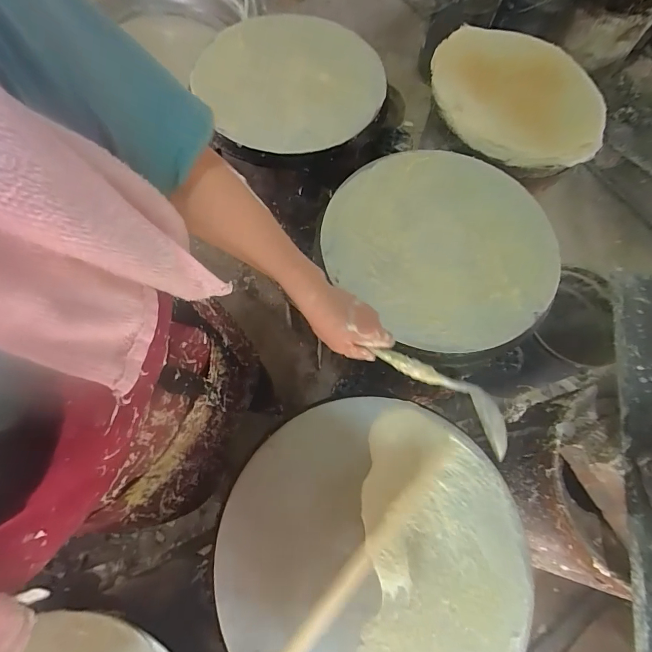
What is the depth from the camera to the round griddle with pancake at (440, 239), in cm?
65.6
